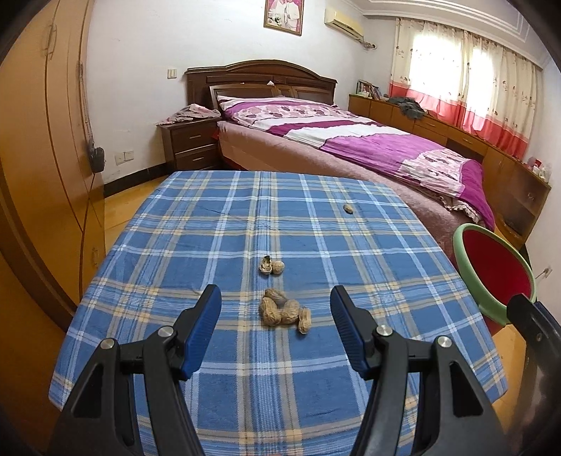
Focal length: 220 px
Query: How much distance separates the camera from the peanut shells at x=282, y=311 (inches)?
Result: around 8.2 inches
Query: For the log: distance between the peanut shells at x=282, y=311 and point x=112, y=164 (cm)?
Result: around 197.3 centimetres
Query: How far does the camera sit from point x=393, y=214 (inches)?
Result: around 16.0 inches
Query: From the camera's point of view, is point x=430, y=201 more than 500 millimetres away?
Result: yep
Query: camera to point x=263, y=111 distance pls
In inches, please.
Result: around 65.5 inches
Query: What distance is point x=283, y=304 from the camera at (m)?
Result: around 0.223 metres
